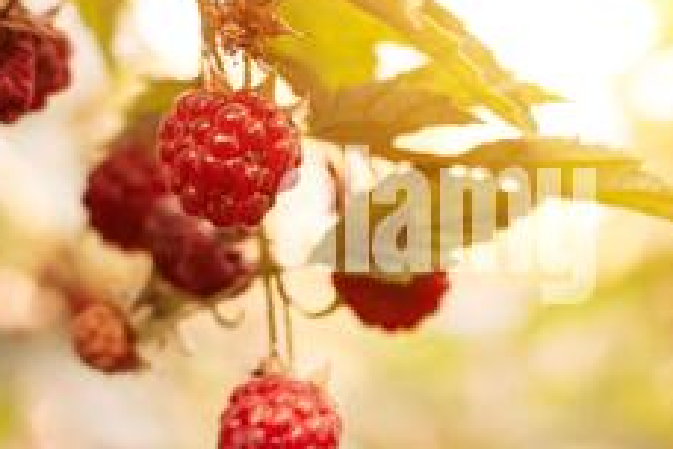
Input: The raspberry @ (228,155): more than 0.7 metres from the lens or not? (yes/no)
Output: no
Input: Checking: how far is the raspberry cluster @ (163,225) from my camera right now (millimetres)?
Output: Somewhere near 496 millimetres.
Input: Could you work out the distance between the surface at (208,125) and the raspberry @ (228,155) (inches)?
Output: I'd say 0.2 inches.
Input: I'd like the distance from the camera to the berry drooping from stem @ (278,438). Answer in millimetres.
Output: Maybe 445 millimetres.
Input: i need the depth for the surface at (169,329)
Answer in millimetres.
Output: Around 499 millimetres.
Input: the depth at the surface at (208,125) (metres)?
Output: Roughly 0.415 metres.
